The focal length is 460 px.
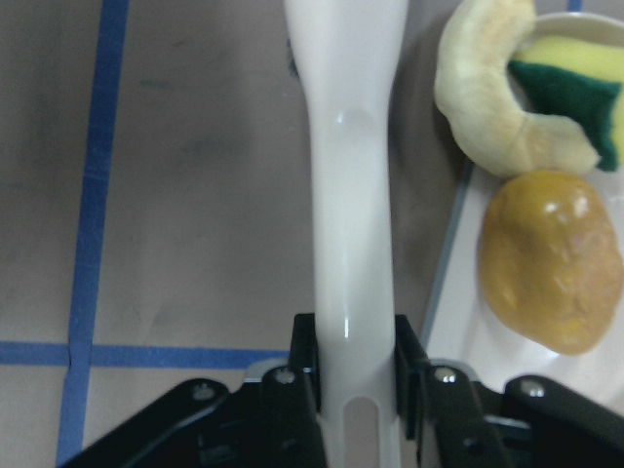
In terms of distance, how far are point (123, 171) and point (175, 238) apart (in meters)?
0.036

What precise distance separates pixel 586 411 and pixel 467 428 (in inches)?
1.24

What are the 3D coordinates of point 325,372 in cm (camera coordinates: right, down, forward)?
(0.2, 4.1, 13.4)

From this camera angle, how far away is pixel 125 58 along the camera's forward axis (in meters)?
0.192

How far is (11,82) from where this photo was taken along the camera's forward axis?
0.180m

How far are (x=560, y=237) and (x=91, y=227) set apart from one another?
0.677 feet

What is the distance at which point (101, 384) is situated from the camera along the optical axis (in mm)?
202

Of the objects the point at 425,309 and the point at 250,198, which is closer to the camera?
the point at 250,198

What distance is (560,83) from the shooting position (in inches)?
8.71

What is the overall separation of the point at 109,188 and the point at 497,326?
8.51 inches

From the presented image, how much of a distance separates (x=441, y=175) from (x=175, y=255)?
140 mm

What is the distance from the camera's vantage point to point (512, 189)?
221 mm

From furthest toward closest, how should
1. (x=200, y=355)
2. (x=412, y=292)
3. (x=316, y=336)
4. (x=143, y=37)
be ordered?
(x=412, y=292) → (x=200, y=355) → (x=143, y=37) → (x=316, y=336)

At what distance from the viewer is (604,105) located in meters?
0.209

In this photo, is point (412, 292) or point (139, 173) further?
point (412, 292)

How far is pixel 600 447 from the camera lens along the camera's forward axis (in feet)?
0.299

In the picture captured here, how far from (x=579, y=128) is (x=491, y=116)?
46 mm

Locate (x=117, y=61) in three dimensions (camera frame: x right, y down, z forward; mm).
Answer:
(-85, -72, 191)

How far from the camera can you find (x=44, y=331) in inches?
7.60

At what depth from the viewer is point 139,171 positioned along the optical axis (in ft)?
0.649

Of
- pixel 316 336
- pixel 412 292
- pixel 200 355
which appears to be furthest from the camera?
pixel 412 292

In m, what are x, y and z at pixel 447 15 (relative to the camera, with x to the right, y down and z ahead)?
(0.065, -0.112, 0.234)

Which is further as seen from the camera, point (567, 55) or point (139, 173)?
point (567, 55)
